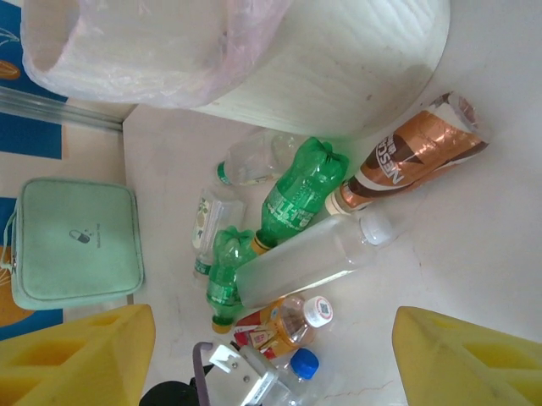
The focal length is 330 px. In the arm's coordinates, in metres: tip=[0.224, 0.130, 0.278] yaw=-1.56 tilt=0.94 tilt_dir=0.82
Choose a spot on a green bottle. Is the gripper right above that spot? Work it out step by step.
Green bottle: pixel (232, 249)
Where the gripper would land: (490, 271)
Offset right in the image ≈ -0.281 m
Offset up in the image ≈ 0.014 m
Image right, in the arm's axes = (cos(yaw), sin(yaw)) = (cos(-1.56), sin(-1.56)) = (0.011, -1.000)
Image up, in the arm's axes = (-sin(yaw), cos(yaw)) = (1.000, 0.011)
Move = offset right × image right + offset up × image up = -0.281 × (0.011, -1.000) + 0.014 × (1.000, 0.011) = (0.011, 0.281) m
New position = tip + move = (0.224, 0.130) + (0.011, 0.281) = (0.235, 0.411) m
Distance to move = √(0.011² + 0.281²) = 0.281 m
Lined up (within 0.02 m)? 0.281 ≥ 0.02, so no
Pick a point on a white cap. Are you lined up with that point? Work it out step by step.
White cap: pixel (317, 308)
Where the gripper would land: (490, 271)
Offset right in the image ≈ -0.156 m
Offset up in the image ≈ -0.046 m
Image right, in the arm's axes = (cos(yaw), sin(yaw)) = (cos(-1.56), sin(-1.56)) = (0.011, -1.000)
Image up, in the arm's axes = (-sin(yaw), cos(yaw)) = (1.000, 0.011)
Move = offset right × image right + offset up × image up = -0.156 × (0.011, -1.000) + (-0.046) × (1.000, 0.011) = (-0.048, 0.155) m
New position = tip + move = (0.224, 0.130) + (-0.048, 0.155) = (0.176, 0.285) m
Distance to move = √((-0.048)² + 0.155²) = 0.162 m
Lined up (within 0.02 m)? 0.162 ≥ 0.02, so no
